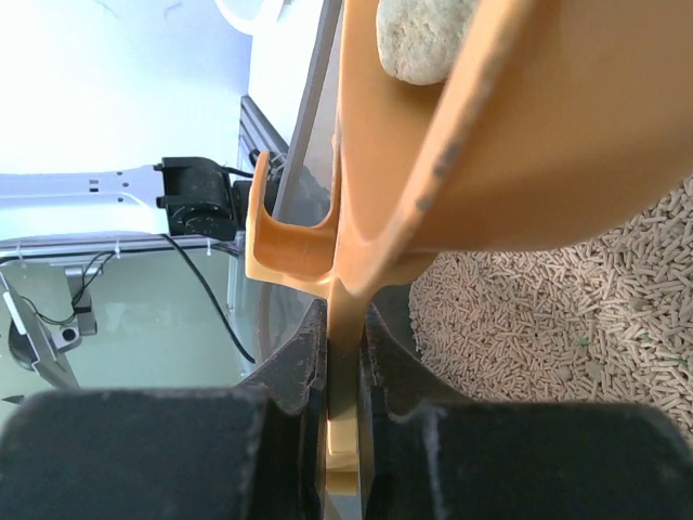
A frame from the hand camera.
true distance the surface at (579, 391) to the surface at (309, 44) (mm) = 412
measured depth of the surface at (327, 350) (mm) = 111
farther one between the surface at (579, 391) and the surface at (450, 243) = surface at (579, 391)
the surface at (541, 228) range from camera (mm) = 71
